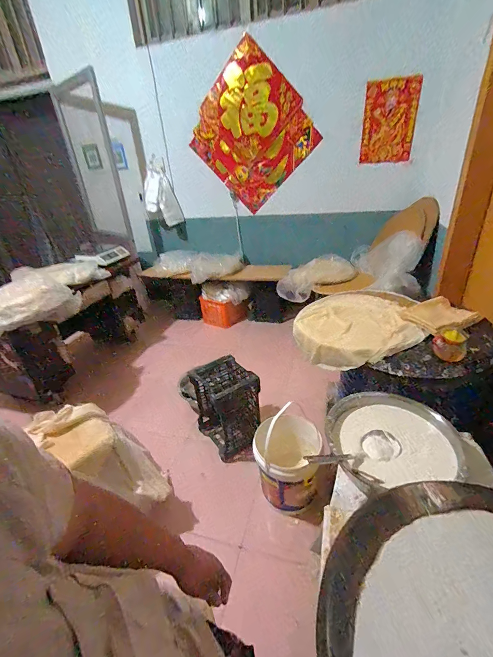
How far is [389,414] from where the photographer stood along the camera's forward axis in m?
1.021

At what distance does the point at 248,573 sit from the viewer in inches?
50.16

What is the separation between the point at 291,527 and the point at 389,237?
2.172 metres

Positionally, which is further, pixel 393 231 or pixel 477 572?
pixel 393 231

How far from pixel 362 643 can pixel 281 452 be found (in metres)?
1.057

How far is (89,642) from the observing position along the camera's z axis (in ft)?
0.623

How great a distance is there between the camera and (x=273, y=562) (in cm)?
128.1

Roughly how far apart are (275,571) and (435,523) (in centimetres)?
98.5

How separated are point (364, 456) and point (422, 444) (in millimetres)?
175

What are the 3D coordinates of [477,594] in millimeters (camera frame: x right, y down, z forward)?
(341, 392, 451)

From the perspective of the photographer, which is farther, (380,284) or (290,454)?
(380,284)

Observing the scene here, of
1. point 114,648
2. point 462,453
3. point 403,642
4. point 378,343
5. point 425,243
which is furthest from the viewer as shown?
point 425,243

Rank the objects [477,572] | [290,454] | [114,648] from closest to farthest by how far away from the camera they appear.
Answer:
[114,648] → [477,572] → [290,454]

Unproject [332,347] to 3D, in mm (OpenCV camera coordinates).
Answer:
(343, 76, 1224)

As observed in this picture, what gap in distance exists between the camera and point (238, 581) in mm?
1267

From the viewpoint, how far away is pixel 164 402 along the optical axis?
80.58 inches

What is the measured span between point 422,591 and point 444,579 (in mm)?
41

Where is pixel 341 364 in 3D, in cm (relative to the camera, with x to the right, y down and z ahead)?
(37.6, 14.4, 120.8)

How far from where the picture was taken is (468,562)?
486 millimetres

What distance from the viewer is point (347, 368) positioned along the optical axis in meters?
1.194

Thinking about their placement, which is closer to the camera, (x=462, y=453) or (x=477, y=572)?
(x=477, y=572)

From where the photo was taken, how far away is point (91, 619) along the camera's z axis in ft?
0.645

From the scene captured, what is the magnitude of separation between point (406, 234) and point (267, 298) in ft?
4.160
